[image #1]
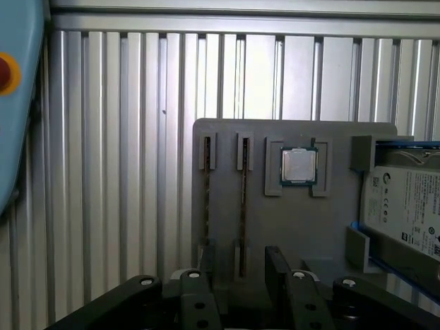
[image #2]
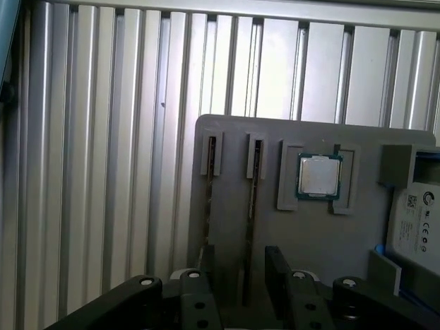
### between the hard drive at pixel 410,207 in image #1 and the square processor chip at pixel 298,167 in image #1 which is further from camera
the square processor chip

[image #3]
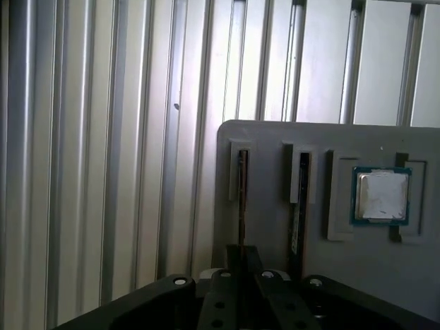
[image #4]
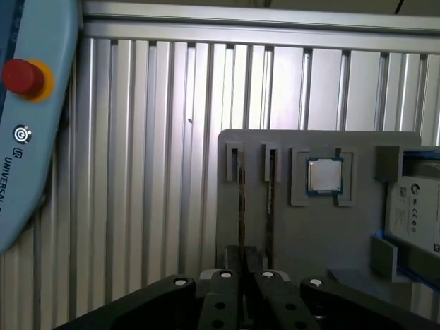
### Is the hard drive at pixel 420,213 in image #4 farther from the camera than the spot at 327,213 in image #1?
no

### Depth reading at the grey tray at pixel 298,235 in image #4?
28.5 centimeters

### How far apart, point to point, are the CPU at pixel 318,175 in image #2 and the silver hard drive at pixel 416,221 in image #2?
7.6 centimeters

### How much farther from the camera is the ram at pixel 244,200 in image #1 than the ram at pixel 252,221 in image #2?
4.3 centimeters

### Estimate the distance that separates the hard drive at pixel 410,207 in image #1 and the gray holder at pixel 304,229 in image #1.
10.1 centimeters

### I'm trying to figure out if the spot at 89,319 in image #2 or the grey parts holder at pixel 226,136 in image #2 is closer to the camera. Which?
the spot at 89,319 in image #2

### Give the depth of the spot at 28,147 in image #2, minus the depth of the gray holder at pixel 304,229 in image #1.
-4.0 centimeters

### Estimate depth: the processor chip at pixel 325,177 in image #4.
27.0 centimeters

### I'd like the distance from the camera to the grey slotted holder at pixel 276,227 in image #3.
18.6 centimeters

